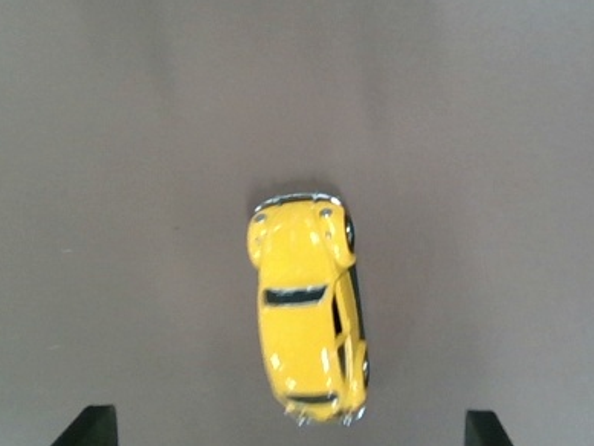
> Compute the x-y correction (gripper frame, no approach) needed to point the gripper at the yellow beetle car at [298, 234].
left by 0.5 cm; up by 3.6 cm
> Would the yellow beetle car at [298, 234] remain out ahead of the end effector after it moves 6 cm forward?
yes
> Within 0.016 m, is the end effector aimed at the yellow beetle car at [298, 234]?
no
